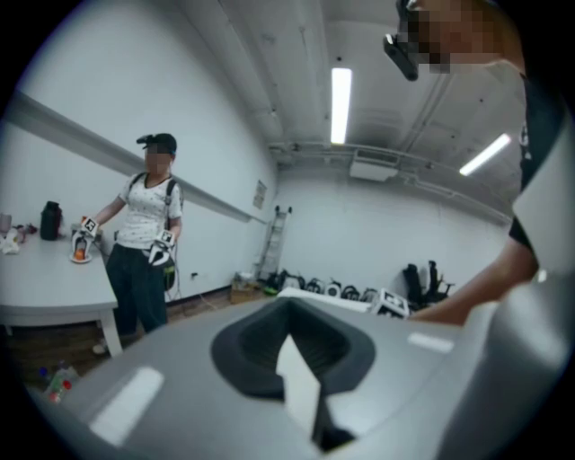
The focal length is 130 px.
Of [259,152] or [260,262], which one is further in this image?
[260,262]

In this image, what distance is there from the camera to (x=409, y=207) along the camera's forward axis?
2594 mm

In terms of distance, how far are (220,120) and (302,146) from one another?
5.994 feet

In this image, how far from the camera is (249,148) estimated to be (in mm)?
2087

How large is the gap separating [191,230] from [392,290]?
12.661 feet

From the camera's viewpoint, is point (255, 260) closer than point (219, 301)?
No

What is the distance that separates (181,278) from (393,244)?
3844mm

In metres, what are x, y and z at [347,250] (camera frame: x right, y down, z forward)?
(1.279, 0.447, 2.801)

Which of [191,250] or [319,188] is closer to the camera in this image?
[191,250]

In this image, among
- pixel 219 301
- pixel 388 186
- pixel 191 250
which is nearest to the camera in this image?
pixel 191 250

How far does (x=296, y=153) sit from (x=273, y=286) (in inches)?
109.53

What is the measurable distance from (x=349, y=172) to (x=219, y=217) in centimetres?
280.7

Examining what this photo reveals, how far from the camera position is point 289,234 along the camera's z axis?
313.4 cm

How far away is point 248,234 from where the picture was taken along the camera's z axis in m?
2.65

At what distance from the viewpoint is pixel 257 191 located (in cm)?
260.2

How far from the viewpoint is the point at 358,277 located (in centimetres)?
266.1

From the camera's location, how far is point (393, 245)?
257.1 cm

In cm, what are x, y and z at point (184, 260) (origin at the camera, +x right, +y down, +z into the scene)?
(-127.0, 38.4, 140.3)

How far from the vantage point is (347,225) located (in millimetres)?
2884

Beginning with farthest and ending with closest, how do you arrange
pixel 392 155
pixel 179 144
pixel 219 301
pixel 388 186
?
pixel 388 186 → pixel 392 155 → pixel 219 301 → pixel 179 144

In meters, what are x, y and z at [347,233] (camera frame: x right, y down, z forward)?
(1.298, 0.076, 2.858)

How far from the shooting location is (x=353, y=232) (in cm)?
282.9

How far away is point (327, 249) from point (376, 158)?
216.3 centimetres
